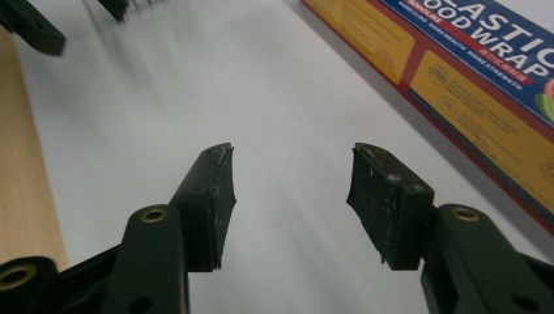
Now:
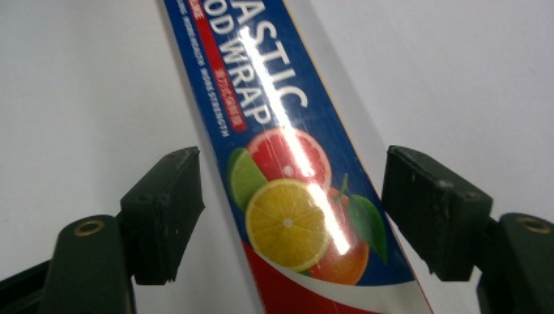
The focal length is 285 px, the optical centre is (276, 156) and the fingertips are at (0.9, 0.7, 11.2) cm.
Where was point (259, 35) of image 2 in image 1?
[495, 23]
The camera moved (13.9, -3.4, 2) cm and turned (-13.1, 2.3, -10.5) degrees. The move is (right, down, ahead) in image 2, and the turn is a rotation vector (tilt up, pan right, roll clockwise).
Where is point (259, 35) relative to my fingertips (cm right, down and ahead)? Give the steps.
Match in image 1: (495, 23)
Lens distortion: small
Without the rotation = (495, 23) rotated by (13.1, -2.3, 10.5) degrees = (532, -12)
Parallax in x = 532 - 259 = 273 px
Pixels from centre = 532 - 276 = 256 px
Depth = (focal length * move right - pixels from centre * move ahead) / parallax = (285 * 13.9 - 256 * 2) / 273 = (3961.5 - 512) / 273 = 3449.5 / 273 = 12.6 cm
Right of the camera = (x - centre x) * depth / focal length = (259 - 276) * 12.6 / 285 = -0.8 cm
Down from the camera = (y - centre y) * depth / focal length = (35 - 156) * 12.6 / 285 = -5.3 cm
From the fingertips = (right, down, depth) - fingertips = (-0.8, -5.3, 12.6) - (0.9, 0.7, 11.2) = (-1.7, -6.0, 1.4) cm
Is that point where the fingertips would close? no
